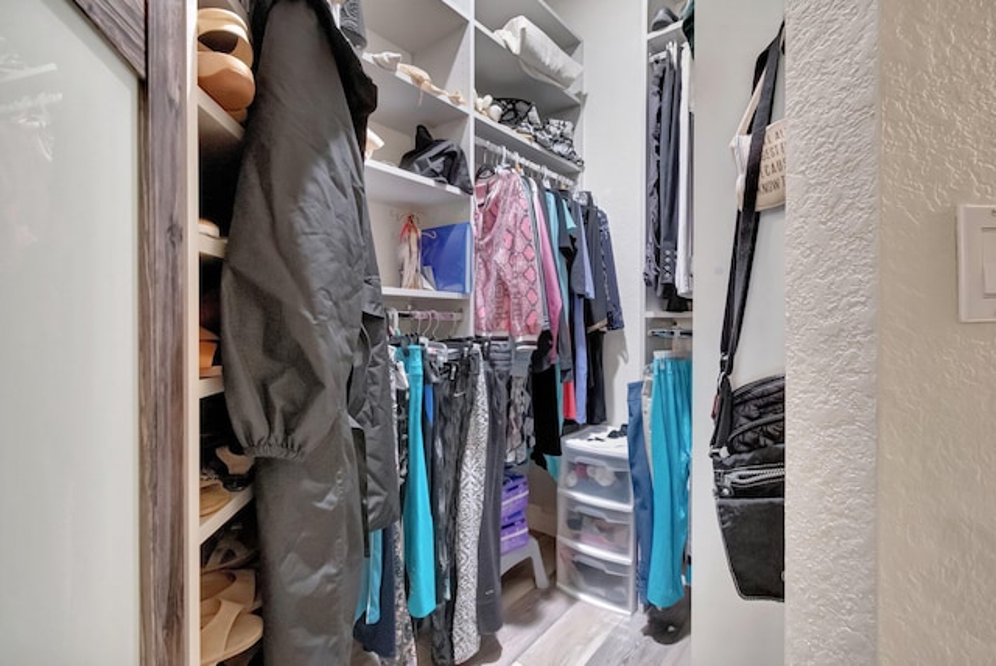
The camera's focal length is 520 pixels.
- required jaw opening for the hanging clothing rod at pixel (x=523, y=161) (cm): 2.7
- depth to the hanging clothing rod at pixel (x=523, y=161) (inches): 82.9
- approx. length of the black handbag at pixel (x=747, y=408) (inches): 42.8
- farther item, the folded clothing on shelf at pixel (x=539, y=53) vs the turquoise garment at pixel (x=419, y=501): folded clothing on shelf
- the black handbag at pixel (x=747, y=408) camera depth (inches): 40.6
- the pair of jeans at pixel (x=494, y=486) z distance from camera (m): 1.732
